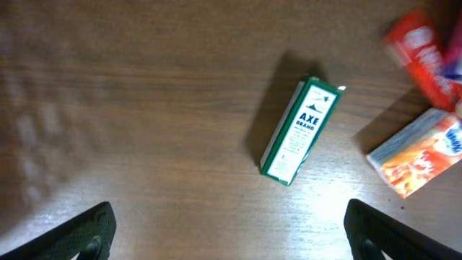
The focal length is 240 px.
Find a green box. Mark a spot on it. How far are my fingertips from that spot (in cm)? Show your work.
Where the fingertips would meet: at (229, 213), depth: about 9.5 cm
Green box: at (300, 130), depth: about 19.5 cm
Forward = object depth - fingertip depth = 19.5 - 9.5 = 10.0 cm
Right of the fingertips: about 5.8 cm
Down from the fingertips: about -3.4 cm
Distance = sqrt(forward^2 + right^2 + down^2) = sqrt(10.0^2 + 5.8^2 + (-3.4)^2) = 12.0 cm
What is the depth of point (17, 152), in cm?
21.2
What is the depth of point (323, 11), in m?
0.191
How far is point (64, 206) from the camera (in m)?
0.232
